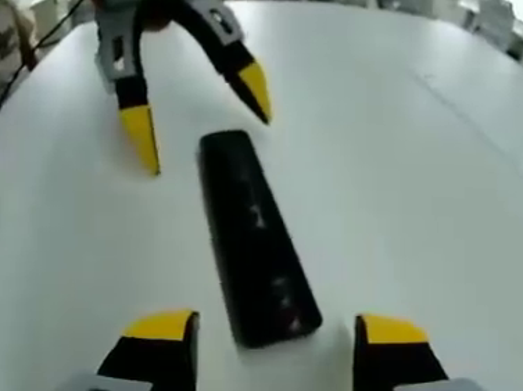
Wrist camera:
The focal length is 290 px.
**How far should the jaws open to grab the long black remote control seen at (271,302)? No need to be exact.**
4 centimeters

**Give me the range from the camera to the long black remote control seen at (271,302). No need to be exact.**
13 centimeters

